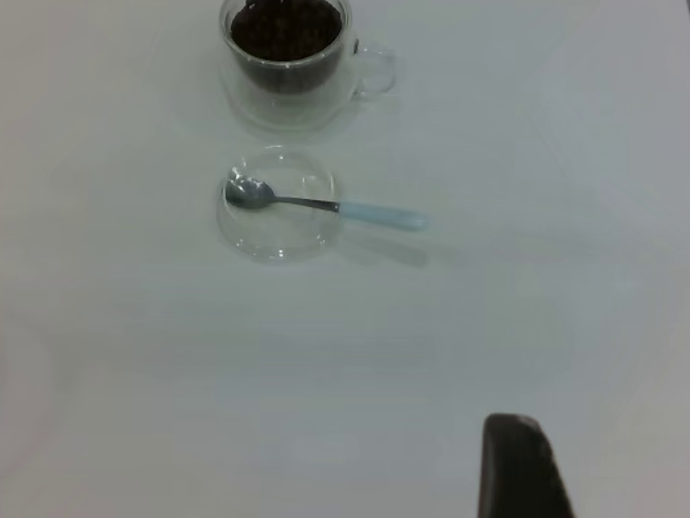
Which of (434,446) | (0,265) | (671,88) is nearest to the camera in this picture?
(434,446)

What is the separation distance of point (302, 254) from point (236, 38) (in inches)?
5.88

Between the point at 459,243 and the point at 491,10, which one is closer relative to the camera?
the point at 459,243

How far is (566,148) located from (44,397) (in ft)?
1.25

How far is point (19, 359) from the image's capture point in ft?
1.62

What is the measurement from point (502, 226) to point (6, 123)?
0.35 m

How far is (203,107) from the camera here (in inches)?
23.17

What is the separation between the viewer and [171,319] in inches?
19.97

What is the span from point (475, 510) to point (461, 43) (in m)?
0.35

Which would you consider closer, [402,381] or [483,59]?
[402,381]

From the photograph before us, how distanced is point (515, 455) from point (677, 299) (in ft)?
1.47

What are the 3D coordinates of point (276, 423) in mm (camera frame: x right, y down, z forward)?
(-40, 97, 477)

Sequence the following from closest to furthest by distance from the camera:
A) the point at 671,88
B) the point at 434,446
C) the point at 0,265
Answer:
the point at 434,446 < the point at 0,265 < the point at 671,88

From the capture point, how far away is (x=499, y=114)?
0.59 m

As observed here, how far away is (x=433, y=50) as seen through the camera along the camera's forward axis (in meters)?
0.62

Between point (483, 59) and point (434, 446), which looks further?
point (483, 59)

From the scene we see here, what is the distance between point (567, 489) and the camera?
46.0 cm

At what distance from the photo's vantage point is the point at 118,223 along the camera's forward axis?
1.769ft

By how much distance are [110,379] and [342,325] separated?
0.14 m

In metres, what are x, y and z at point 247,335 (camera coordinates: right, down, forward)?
(-0.060, 0.048, 0.503)

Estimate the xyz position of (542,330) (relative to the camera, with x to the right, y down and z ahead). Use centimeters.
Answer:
(12.2, 4.4, 50.7)

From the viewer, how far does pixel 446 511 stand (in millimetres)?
454

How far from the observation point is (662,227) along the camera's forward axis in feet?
1.78
